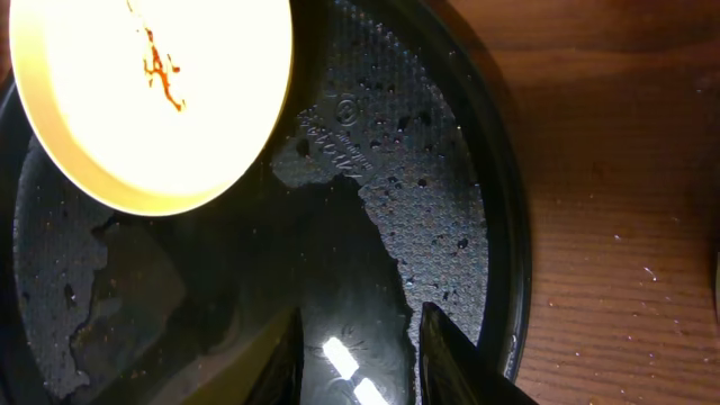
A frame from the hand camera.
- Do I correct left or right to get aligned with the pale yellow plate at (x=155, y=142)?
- left
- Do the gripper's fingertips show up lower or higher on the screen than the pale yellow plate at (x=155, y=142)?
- lower
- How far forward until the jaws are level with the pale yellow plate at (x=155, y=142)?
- around 14.6 cm
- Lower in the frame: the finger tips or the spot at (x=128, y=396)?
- the spot at (x=128, y=396)
